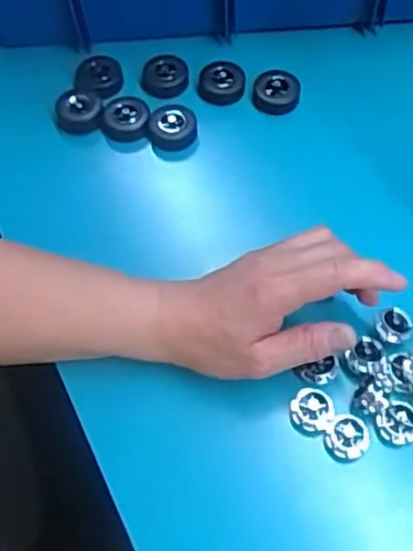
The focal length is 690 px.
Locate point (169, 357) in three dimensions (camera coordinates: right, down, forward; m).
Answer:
(-0.023, 0.051, 0.431)

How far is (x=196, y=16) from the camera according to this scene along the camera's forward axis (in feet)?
1.969

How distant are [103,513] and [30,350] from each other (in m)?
0.252

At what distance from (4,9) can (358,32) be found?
32.6cm

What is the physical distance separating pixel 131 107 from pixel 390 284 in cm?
28.4

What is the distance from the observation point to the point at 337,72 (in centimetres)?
60.8

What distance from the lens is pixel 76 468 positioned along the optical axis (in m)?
0.647

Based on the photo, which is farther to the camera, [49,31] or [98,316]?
[49,31]

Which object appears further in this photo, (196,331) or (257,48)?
(257,48)

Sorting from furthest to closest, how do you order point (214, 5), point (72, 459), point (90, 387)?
point (72, 459) > point (214, 5) > point (90, 387)

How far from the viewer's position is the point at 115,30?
24.32 inches

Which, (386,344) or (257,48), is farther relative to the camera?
(257,48)

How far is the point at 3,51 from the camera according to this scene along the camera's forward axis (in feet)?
2.162

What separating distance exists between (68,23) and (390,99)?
30.2 centimetres

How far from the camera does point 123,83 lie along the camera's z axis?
1.966ft

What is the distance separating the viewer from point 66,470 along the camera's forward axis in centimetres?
64.8

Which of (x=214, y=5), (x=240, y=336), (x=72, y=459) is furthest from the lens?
(x=72, y=459)

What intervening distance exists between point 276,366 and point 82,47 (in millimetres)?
393

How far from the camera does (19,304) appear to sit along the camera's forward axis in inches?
17.17

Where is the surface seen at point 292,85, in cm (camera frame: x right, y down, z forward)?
(7.2, -15.9, 56.3)

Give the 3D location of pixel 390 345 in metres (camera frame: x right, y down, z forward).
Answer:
(0.119, 0.045, 0.444)

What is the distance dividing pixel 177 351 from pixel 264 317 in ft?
0.205

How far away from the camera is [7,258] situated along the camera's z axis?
446 mm
